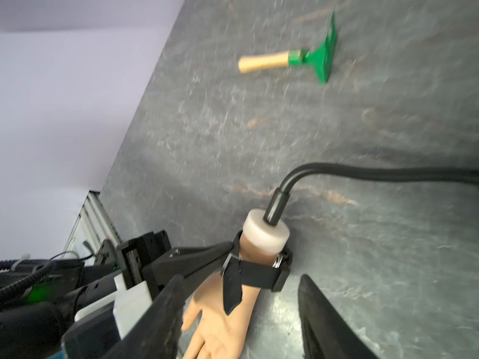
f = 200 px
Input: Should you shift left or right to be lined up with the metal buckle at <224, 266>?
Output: Left
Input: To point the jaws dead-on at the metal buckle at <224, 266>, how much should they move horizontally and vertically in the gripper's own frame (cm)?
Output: Left by 1.5 cm / down by 6.9 cm
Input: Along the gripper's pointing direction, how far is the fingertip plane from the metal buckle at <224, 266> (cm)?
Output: 7.0 cm
